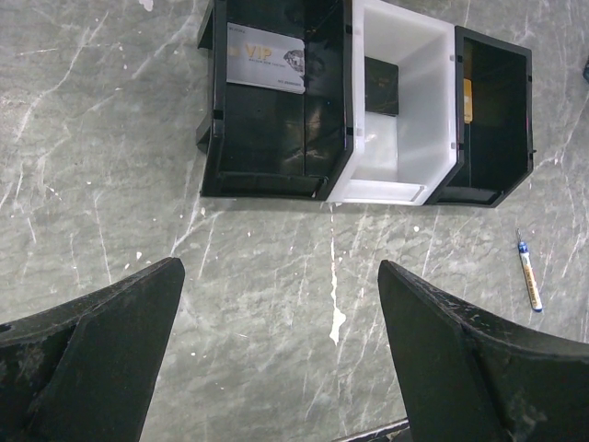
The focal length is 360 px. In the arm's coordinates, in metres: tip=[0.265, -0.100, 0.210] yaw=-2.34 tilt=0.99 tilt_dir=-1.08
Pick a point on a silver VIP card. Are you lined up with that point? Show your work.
Silver VIP card: pixel (264, 59)
Spot straight below the gripper: (205, 254)
Offset right in the image ≈ 0.052 m
Offset up in the image ≈ 0.191 m
Image right, in the arm's axes = (cos(yaw), sin(yaw)) = (cos(-2.34), sin(-2.34)) = (-0.696, -0.718)
Image up, in the arm's axes = (-sin(yaw), cos(yaw)) = (0.718, -0.696)
Move = offset right × image right + offset up × image up = 0.052 × (-0.696, -0.718) + 0.191 × (0.718, -0.696) = (0.101, -0.170) m
Goal = tip + move = (0.265, -0.100) + (0.101, -0.170) = (0.366, -0.270) m
Length of the move = √(0.101² + (-0.170)²) = 0.198 m
Lined up (within 0.02 m)? 0.198 ≥ 0.02, so no
